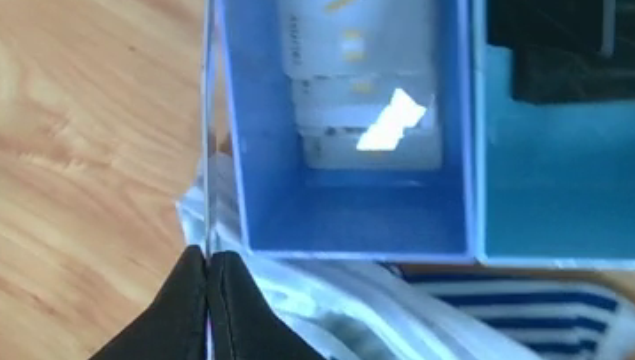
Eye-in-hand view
Tell me how far into the scene the spot at pixel (x=600, y=125) sits, measured from the camera.
A: 284mm
B: 154mm
A
Based on this photo, what's the distance between the spot at pixel (x=405, y=288) and the spot at pixel (x=566, y=286)?
A: 68mm
B: 47mm
A
Next, the distance between the spot at pixel (x=208, y=318) and the spot at pixel (x=41, y=234).
A: 278mm
B: 131mm
A
How far back is the spot at pixel (x=566, y=286) relative to the spot at pixel (x=208, y=318), as seen by the camera?
A: 192mm
B: 416mm
C: 905mm
D: 88mm
A
Depth estimate for the spot at pixel (x=405, y=288), please.
A: 273mm
B: 384mm
A
Under 120mm from the camera, the spot at pixel (x=297, y=4)?
A: Yes
B: No
B
closest to cam between the spot at pixel (x=41, y=234) and the spot at pixel (x=297, y=265)?
A: the spot at pixel (x=297, y=265)
B: the spot at pixel (x=41, y=234)
A
What's the spatial distance between the spot at pixel (x=297, y=265) and the spot at pixel (x=600, y=125)?
A: 119mm
B: 64mm
A
